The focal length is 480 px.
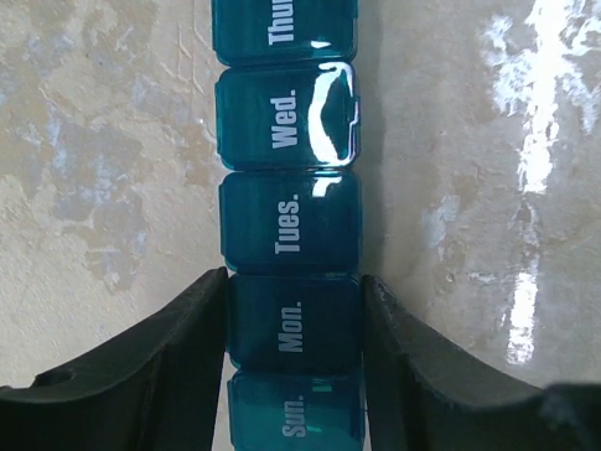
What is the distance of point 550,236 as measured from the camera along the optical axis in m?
0.14

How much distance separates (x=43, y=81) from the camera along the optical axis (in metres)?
0.18

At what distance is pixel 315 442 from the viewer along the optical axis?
13.9cm

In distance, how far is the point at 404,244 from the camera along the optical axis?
154 millimetres

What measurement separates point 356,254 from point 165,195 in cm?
7.7

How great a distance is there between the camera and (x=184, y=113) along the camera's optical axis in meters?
0.17

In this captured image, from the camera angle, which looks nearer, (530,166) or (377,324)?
(377,324)

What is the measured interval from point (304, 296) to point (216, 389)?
1.29 inches

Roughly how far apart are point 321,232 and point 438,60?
65 mm

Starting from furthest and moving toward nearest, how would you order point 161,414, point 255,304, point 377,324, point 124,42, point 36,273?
point 36,273 > point 124,42 > point 255,304 > point 377,324 > point 161,414

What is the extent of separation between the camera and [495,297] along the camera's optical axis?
0.490ft

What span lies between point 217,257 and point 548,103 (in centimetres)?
11.7

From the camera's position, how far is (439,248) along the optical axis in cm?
15.1

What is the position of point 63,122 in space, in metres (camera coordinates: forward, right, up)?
(0.177, -0.086, 0.038)

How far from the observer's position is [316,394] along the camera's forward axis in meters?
0.14

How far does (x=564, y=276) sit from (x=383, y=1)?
101 mm

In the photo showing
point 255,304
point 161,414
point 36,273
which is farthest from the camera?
point 36,273

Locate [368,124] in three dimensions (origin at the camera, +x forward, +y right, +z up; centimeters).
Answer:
(15.1, 2.2, 3.2)

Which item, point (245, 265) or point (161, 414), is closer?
point (161, 414)

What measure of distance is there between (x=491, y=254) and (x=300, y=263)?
0.200 feet

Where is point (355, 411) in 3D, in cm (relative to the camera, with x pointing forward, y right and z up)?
(13.5, 1.5, -5.2)

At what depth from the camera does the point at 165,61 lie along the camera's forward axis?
0.541ft

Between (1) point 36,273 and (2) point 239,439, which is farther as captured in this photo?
(1) point 36,273
